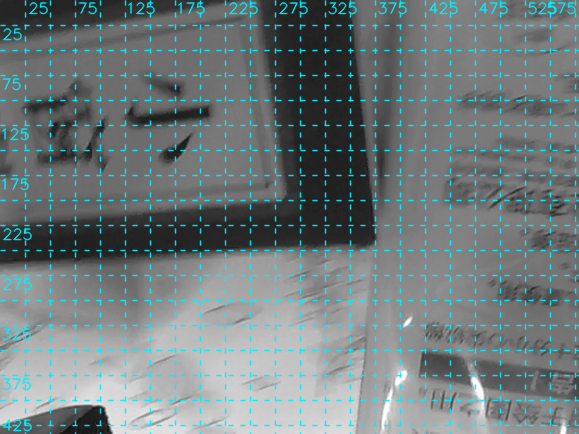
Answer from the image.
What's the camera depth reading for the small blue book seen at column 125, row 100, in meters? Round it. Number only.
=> 0.08
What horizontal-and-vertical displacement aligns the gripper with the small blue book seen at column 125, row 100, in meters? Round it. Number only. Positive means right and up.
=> [-0.04, 0.06]
